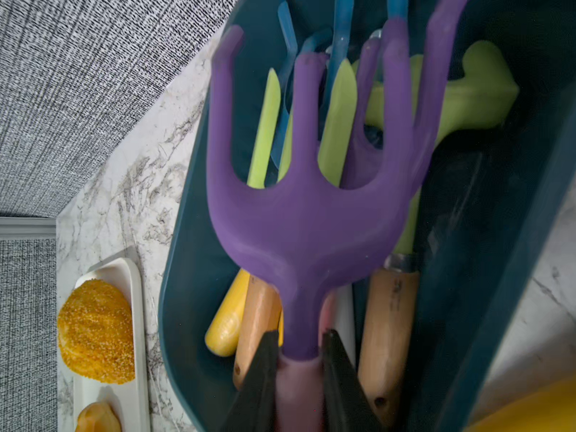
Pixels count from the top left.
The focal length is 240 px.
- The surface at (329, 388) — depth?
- Along the camera's viewing axis, the surface at (329, 388) is 6.2 centimetres out.
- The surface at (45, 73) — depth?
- Along the camera's viewing axis, the surface at (45, 73) is 28.1 centimetres out.
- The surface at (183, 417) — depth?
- Along the camera's viewing axis, the surface at (183, 417) is 25.9 centimetres out.
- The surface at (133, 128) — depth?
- Along the camera's viewing axis, the surface at (133, 128) is 37.1 centimetres out.
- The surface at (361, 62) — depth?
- Along the camera's viewing axis, the surface at (361, 62) is 10.6 centimetres out.
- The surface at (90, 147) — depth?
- Along the camera's viewing axis, the surface at (90, 147) is 39.2 centimetres out.
